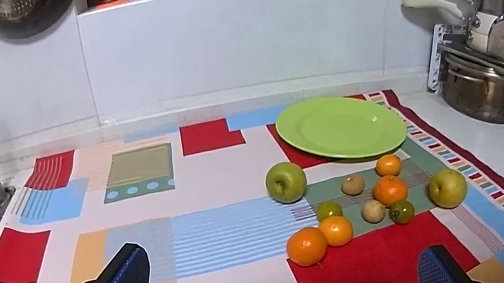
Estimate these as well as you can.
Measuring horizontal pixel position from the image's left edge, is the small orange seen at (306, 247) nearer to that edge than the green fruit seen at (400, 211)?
yes

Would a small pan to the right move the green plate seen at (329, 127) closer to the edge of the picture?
no

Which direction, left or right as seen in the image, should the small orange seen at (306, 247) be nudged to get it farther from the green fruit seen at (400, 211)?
left

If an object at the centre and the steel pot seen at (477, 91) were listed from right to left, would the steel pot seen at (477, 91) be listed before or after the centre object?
before

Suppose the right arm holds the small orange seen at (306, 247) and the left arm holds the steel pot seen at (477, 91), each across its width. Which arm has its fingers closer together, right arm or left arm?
right arm

